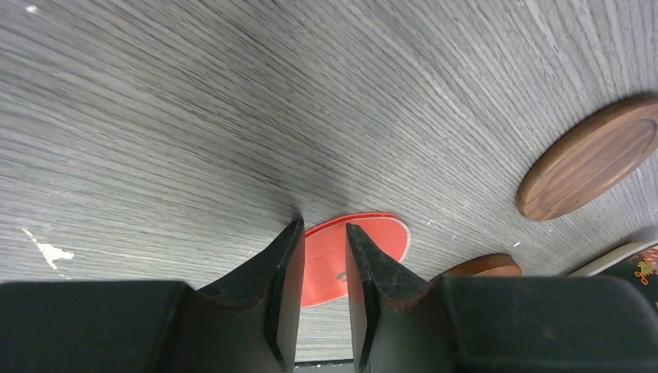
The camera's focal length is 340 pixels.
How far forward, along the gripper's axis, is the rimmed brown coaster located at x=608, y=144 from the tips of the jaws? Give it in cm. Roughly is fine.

5cm forward.

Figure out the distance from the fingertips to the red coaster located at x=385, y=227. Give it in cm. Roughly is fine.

The fingertips are 4cm from the red coaster located at x=385, y=227.

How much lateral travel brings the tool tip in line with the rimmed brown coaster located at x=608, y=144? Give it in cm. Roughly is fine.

15cm to the right, roughly.

